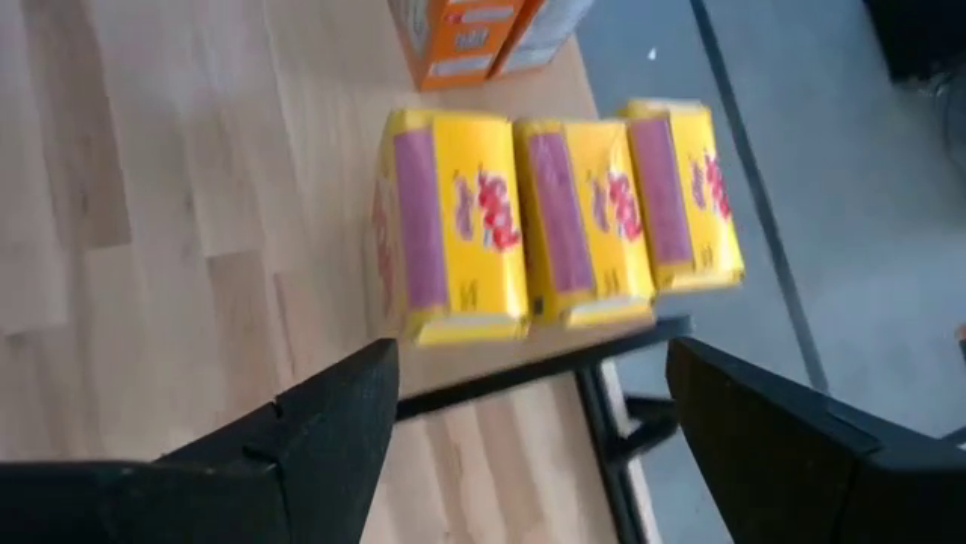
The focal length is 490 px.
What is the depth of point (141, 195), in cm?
36.3
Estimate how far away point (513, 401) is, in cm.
42.6
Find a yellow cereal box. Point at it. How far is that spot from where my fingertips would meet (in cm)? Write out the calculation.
Where the fingertips would meet: at (538, 356), depth ≈ 10.9 cm
Yellow cereal box: at (589, 271), depth ≈ 15.8 cm
Forward = object depth - fingertip depth = 15.8 - 10.9 = 4.9 cm
Right of the fingertips ≈ 2.1 cm
Down from the fingertips ≈ -1.9 cm
Straight-line distance = sqrt(forward^2 + right^2 + down^2) = sqrt(4.9^2 + 2.1^2 + (-1.9)^2) = 5.7 cm
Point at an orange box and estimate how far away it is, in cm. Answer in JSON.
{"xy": [455, 30], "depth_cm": 23.5}
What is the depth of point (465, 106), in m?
0.297
